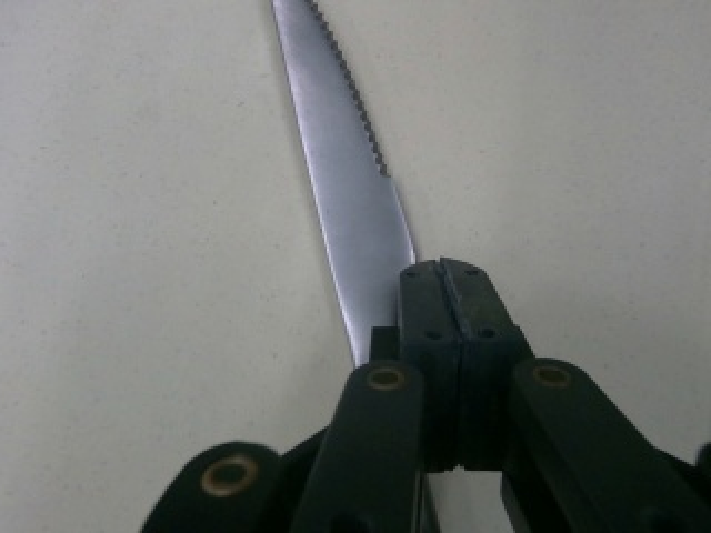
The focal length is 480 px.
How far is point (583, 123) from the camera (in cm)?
13.4
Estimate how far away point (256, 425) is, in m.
0.118
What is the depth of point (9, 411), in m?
0.117
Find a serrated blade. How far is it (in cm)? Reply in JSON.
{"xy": [369, 245], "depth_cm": 10.7}
